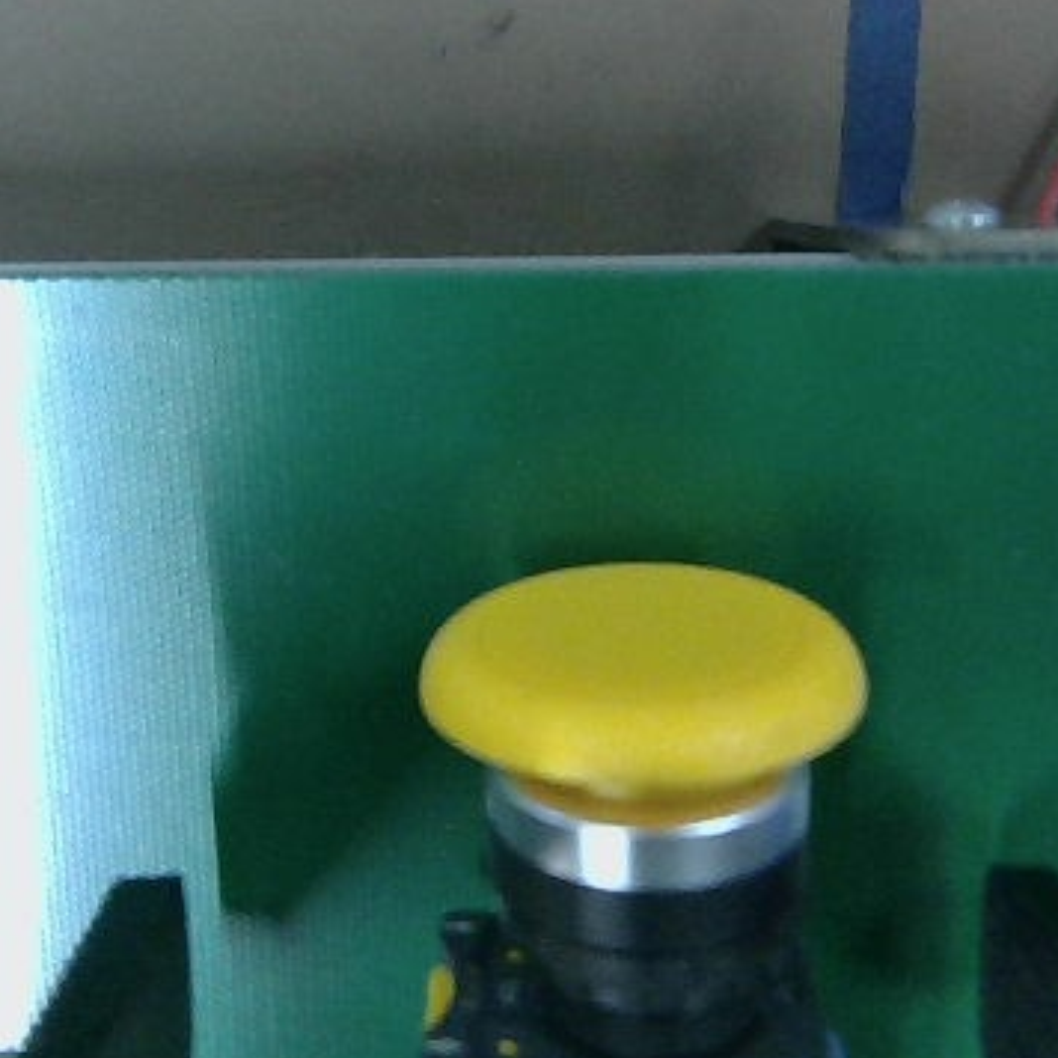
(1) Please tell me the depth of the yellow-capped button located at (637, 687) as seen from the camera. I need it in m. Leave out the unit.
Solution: 0.120
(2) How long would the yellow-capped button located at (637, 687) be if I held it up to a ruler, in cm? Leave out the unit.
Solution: 4.0
